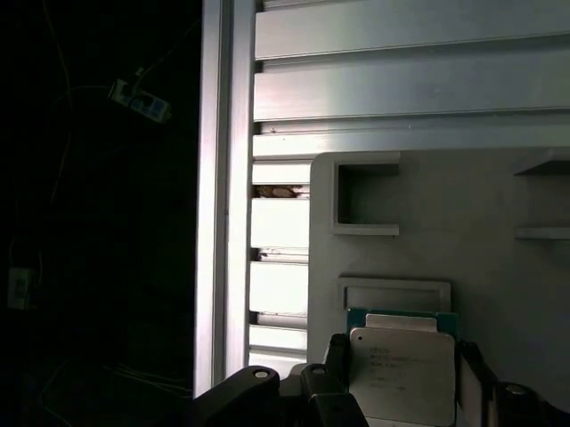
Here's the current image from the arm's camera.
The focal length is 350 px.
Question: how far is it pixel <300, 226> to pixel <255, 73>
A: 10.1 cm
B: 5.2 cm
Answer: A

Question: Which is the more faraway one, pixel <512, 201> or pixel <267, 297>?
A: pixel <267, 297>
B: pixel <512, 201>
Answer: A

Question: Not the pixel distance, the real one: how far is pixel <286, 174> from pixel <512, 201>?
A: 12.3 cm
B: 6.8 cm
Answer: A

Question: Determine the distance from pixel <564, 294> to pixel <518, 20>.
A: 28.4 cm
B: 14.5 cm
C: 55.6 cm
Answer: B

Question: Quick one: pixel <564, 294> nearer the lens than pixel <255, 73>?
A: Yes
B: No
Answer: A

